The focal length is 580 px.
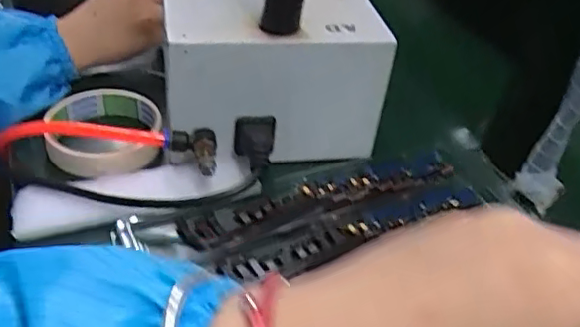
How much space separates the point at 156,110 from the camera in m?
0.457

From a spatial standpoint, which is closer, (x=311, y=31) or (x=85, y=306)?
(x=85, y=306)

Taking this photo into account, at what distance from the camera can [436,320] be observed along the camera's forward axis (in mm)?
155

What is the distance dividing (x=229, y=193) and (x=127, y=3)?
225 millimetres

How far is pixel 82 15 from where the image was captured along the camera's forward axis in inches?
19.66

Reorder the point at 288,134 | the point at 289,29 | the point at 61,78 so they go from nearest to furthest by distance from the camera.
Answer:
the point at 289,29 < the point at 288,134 < the point at 61,78

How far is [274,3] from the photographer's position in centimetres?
37.4

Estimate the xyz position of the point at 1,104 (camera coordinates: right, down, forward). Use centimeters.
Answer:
(-21.9, -4.5, 43.4)

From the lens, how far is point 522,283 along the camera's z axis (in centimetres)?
15.1

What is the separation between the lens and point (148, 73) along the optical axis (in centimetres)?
51.9

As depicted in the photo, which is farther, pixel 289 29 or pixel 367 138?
pixel 367 138

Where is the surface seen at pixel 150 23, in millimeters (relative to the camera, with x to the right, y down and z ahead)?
(-121, -122, 500)

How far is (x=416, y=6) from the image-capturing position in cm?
127.7

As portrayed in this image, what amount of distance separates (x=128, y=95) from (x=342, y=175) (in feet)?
0.599

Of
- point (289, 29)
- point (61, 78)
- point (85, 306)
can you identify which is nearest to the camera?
point (85, 306)

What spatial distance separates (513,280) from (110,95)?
1.240 ft

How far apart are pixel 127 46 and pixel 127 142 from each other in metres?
0.147

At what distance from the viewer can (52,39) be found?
1.549 feet

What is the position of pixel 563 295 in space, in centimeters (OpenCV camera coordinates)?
(6.8, 3.3, 15.0)

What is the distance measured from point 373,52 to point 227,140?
122 millimetres

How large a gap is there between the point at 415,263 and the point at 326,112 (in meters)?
0.259

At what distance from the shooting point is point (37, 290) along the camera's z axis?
180 millimetres

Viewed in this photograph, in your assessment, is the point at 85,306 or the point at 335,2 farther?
the point at 335,2
